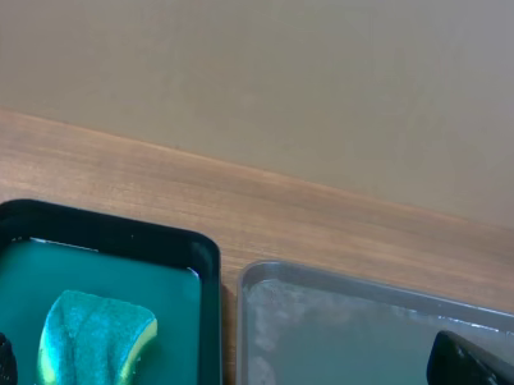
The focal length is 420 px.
What is the distance between the camera and the green sponge (inches)? Tell me briefly.
=> 10.4 inches from the camera.
how much left or right till im lined up with the green sponge
[inches] Tell me briefly.
=> That's 3.1 inches left.
